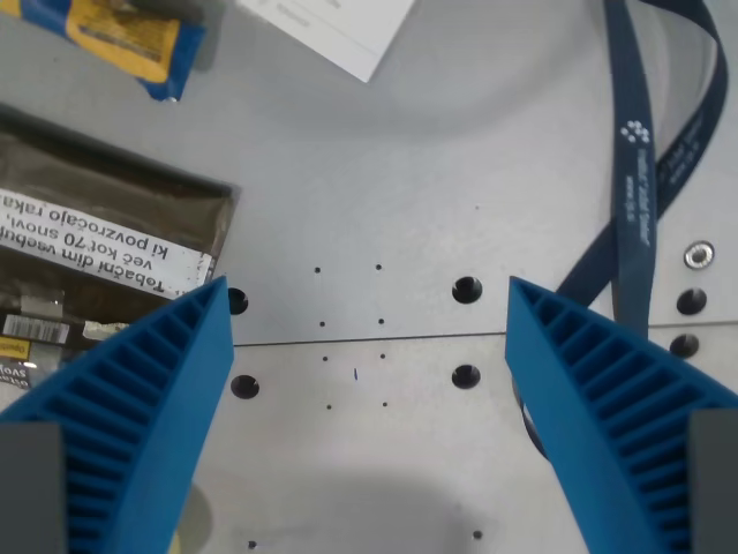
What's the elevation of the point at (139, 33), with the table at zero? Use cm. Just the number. 2.9
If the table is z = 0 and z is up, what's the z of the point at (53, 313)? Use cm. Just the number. 1.8
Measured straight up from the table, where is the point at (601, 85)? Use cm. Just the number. 0.0
